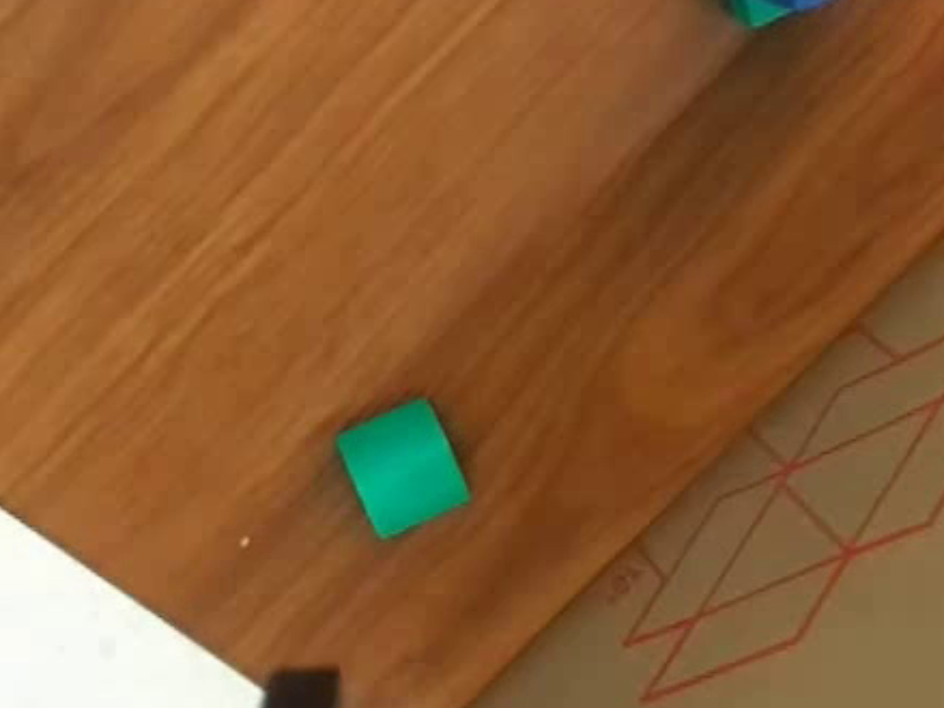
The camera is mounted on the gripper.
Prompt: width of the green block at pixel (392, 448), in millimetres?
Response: Around 30 mm across.

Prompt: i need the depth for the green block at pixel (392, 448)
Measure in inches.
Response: About 17.7 in from the camera.

